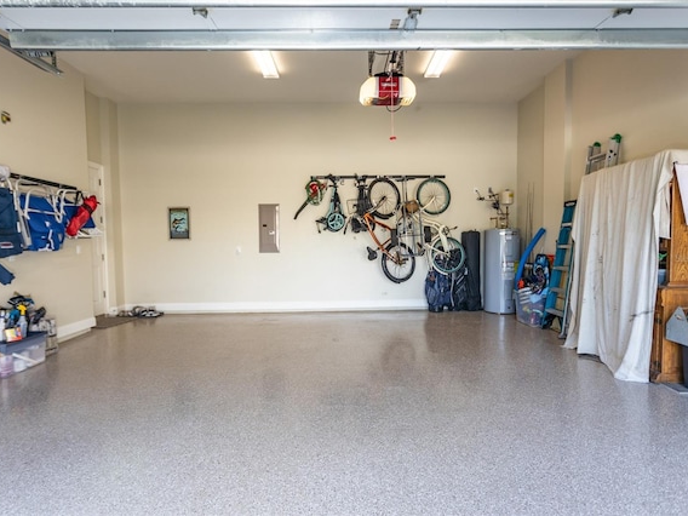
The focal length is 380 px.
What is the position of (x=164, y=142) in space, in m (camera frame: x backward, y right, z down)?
(-6.39, -3.10, -1.99)

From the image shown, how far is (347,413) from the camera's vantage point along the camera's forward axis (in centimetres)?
276

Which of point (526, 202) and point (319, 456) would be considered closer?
point (319, 456)

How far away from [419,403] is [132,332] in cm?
416

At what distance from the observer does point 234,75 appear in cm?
527

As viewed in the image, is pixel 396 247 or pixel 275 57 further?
pixel 396 247

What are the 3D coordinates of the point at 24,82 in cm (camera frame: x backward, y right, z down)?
(-403, -351, -192)

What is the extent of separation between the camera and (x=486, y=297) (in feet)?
21.1

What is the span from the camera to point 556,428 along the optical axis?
256 cm

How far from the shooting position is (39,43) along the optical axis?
2682 millimetres

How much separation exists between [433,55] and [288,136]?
8.90 feet

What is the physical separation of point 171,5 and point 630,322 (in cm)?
434

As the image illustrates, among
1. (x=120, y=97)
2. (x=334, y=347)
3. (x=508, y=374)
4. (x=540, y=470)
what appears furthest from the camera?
(x=120, y=97)

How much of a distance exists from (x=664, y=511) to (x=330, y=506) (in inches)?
61.1

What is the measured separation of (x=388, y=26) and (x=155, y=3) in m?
1.52

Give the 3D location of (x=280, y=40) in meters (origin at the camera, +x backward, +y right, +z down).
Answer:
(-2.72, -0.46, -1.57)

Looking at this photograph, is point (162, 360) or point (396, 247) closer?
point (162, 360)

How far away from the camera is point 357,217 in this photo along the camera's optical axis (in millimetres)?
6407

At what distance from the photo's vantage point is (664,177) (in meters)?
3.21

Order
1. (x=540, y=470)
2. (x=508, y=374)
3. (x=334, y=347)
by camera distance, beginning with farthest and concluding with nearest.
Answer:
(x=334, y=347)
(x=508, y=374)
(x=540, y=470)

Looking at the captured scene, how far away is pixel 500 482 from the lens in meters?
2.00

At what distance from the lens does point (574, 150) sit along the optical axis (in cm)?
520

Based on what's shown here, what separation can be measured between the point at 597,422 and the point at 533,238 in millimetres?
3689
